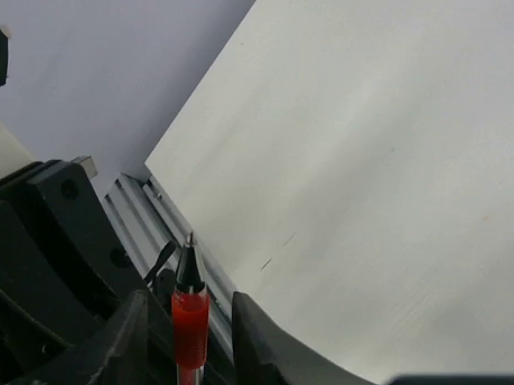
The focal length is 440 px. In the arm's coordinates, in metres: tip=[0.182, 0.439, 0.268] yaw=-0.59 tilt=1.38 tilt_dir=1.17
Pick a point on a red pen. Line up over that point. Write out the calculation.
Red pen: pixel (189, 301)
Spot straight below the gripper: (441, 375)
Gap right in the image ≈ 0.011 m (measured parallel to the ground, though from here the point appears left of the landing spot)
Gap up in the image ≈ -0.004 m
Image right, in the arm's axes = (cos(yaw), sin(yaw)) = (cos(-0.59), sin(-0.59)) = (0.831, -0.556)
Image up, in the arm's axes = (-sin(yaw), cos(yaw)) = (0.556, 0.831)
Move = gap right * image right + gap up * image up = 0.011 * (0.831, -0.556) + (-0.004) * (0.556, 0.831) = (0.007, -0.009) m
New position = tip + move = (0.182, 0.439) + (0.007, -0.009) = (0.189, 0.430) m
Distance to move = sqrt(0.007^2 + (-0.009)^2) = 0.011 m
Already lined up (within 0.02 m)? 0.011 < 0.02, so yes
